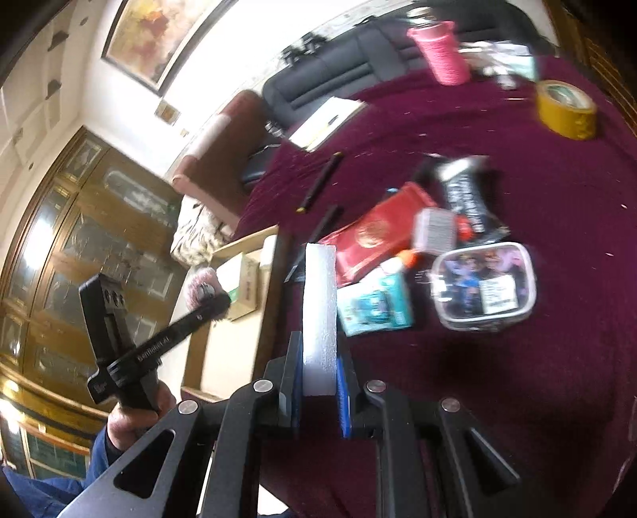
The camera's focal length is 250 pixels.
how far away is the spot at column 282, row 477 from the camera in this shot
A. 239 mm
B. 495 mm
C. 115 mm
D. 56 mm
A.

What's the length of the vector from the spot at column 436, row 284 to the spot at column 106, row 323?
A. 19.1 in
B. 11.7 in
B.

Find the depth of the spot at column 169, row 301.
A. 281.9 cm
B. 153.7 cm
A.

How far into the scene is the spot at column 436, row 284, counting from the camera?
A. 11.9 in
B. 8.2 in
B.

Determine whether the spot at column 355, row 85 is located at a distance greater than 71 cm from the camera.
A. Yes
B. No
A.

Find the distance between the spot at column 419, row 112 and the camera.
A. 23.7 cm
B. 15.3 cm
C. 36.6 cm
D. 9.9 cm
C.

